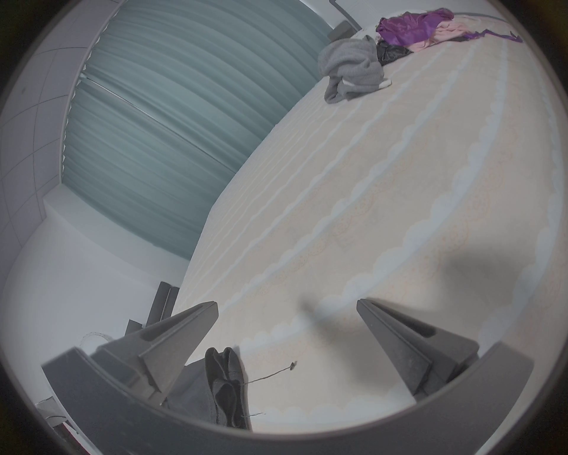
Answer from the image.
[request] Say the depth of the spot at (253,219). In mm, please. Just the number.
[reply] 322
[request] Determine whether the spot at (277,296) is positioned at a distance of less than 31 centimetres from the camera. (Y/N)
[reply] Y
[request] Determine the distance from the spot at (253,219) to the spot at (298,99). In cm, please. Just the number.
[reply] 142.9
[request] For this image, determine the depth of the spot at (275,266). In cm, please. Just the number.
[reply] 18.6
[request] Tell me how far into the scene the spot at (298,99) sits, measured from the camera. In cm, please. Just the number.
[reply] 114.7
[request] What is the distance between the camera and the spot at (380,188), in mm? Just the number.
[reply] 123
